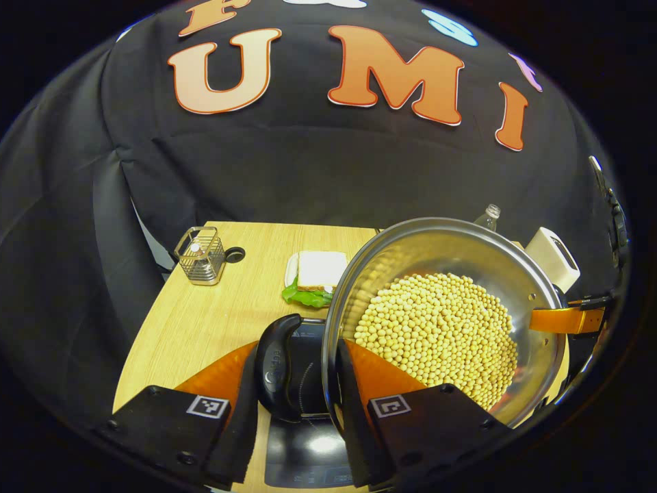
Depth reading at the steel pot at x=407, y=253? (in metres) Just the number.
0.215

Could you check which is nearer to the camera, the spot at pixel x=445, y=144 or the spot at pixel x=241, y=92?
spot at pixel x=241, y=92

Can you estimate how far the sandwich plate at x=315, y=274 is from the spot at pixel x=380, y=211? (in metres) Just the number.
0.327

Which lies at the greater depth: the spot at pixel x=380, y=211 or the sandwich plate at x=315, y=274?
spot at pixel x=380, y=211

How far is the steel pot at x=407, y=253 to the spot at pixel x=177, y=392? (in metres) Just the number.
0.223

